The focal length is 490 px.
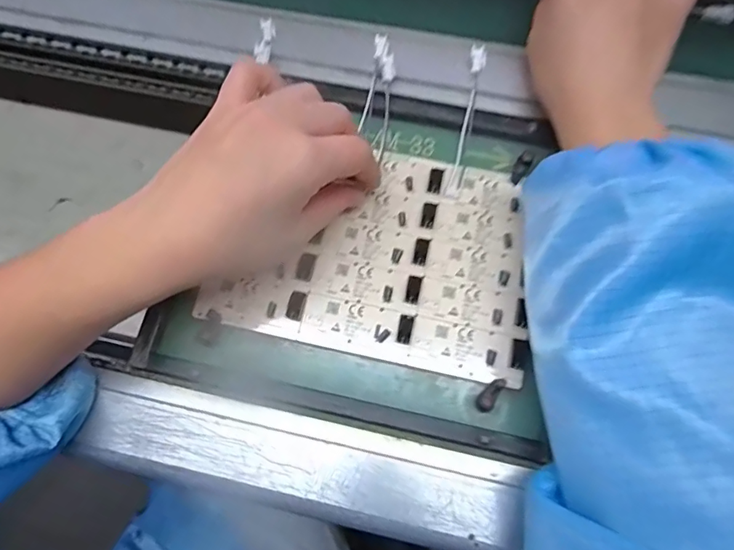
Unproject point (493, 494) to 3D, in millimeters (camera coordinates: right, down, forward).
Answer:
(65, 113, 251)

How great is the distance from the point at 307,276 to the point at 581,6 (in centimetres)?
21.8

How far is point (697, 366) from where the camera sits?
7.85 inches

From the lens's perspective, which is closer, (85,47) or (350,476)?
(350,476)

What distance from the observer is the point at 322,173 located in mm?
231

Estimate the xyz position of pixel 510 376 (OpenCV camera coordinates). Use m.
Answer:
(0.081, 0.057, 0.275)

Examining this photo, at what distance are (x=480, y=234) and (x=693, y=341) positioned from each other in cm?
12.8

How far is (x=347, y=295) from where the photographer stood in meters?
0.291

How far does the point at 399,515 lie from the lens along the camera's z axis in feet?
0.818

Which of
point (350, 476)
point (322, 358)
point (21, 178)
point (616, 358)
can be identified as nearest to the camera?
point (616, 358)

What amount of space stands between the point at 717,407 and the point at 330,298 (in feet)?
0.626

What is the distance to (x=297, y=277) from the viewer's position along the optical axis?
0.959 feet

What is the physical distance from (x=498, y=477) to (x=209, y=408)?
0.159 metres

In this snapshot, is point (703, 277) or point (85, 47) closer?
point (703, 277)

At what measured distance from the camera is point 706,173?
199 millimetres

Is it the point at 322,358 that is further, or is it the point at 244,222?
the point at 322,358

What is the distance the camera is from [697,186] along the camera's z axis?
0.198 meters

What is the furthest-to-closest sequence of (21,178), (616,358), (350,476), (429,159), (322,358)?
(21,178)
(429,159)
(322,358)
(350,476)
(616,358)

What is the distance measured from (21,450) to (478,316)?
23.7 cm

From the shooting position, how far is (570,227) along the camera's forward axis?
227mm

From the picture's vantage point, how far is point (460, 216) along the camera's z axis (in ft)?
0.994

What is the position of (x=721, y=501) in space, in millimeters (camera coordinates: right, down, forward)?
(131, 84, 181)

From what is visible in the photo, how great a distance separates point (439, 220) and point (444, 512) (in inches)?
6.44
